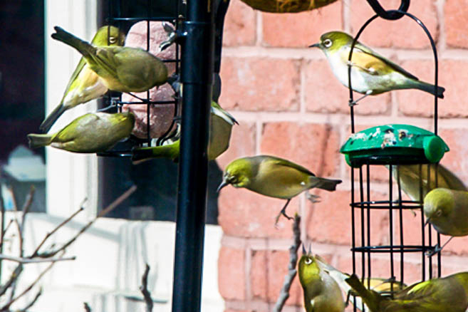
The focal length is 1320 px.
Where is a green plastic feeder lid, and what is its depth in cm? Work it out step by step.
Pixel: (393, 147)
Edge pixels: (339, 151), (446, 145)
Apparent size = √((446 − 339)² + (151 − 145)²) = 107 px
Actual size ≈ 8.3 cm
Depth = focal length × actual size / apparent size = 1320 × 8.3 / 107 = 102.4 cm
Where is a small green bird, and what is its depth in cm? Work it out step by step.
Pixel: (367, 68)
Edge pixels: (312, 44), (443, 97)
Apparent size = √((443 − 312)² + (97 − 44)²) = 141 px
Actual size ≈ 12.1 cm
Depth = focal length × actual size / apparent size = 1320 × 12.1 / 141 = 113.3 cm
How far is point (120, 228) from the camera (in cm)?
172.0
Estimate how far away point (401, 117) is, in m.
1.377
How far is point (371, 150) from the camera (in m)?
1.028
